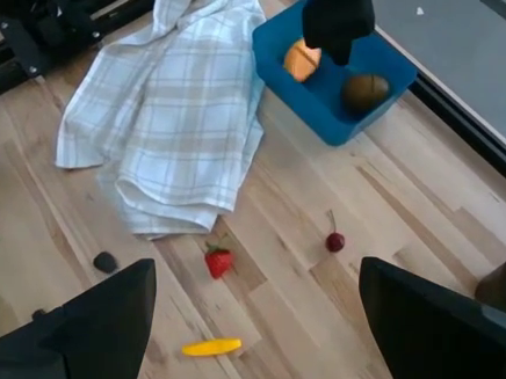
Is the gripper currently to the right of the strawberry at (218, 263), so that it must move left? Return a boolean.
true

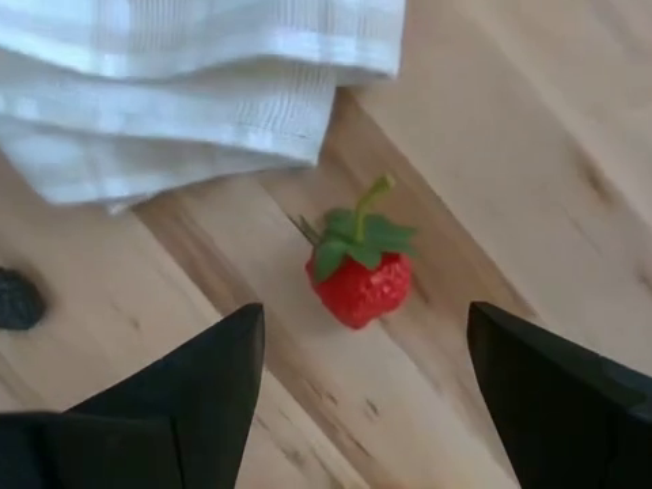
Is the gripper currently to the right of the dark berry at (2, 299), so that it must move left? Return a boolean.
true

